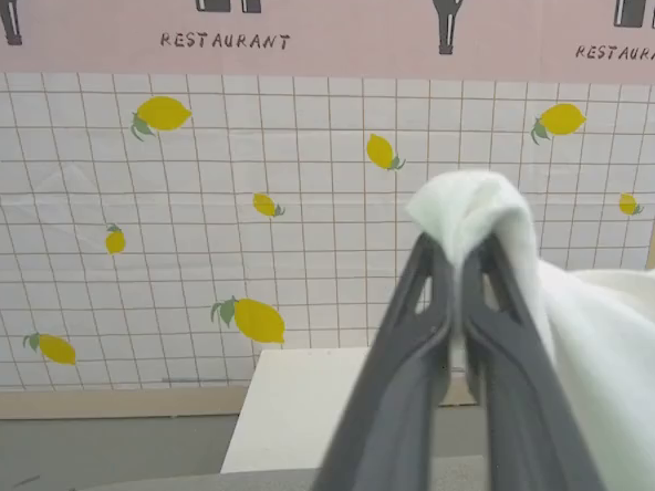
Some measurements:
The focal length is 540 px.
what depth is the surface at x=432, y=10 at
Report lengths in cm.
73.1 centimetres

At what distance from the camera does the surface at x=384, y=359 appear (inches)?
3.1 inches

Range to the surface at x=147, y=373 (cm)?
104.4 centimetres

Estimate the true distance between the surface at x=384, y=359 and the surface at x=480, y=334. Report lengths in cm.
1.5 centimetres

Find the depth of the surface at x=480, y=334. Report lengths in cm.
8.0 centimetres

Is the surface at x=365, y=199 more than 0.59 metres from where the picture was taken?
yes

